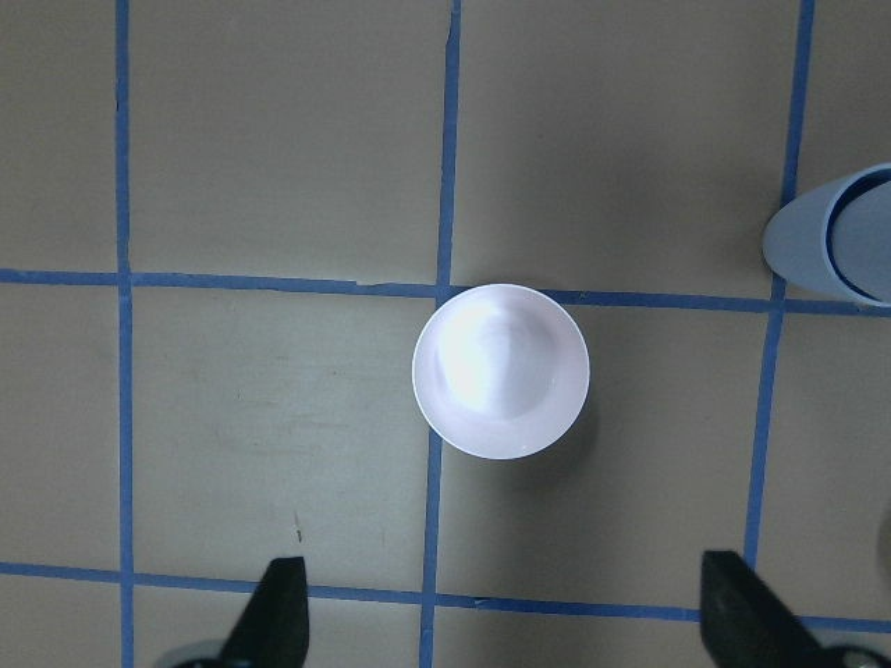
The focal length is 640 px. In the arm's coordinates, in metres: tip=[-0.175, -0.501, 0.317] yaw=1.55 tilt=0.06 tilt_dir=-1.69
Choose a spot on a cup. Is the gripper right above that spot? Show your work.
Cup: pixel (499, 365)
Where the gripper would land: (490, 371)
Error right in the picture ≈ 0.007 m
Error up in the picture ≈ 0.005 m
Picture right, in the arm's axes = (cos(yaw), sin(yaw)) = (cos(1.55), sin(1.55)) = (0.021, 1.000)
Picture up, in the arm's axes = (-sin(yaw), cos(yaw)) = (-1.000, 0.021)
Move = error right × picture right + error up × picture up = 0.007 × (0.021, 1.000) + 0.005 × (-1.000, 0.021) = (-0.005, 0.007) m
Goal = tip + move = (-0.175, -0.501) + (-0.005, 0.007) = (-0.180, -0.494) m
Length of the move = √((-0.005)² + 0.007²) = 0.009 m
Lined up (within 0.02 m)? 0.009 < 0.02, so yes
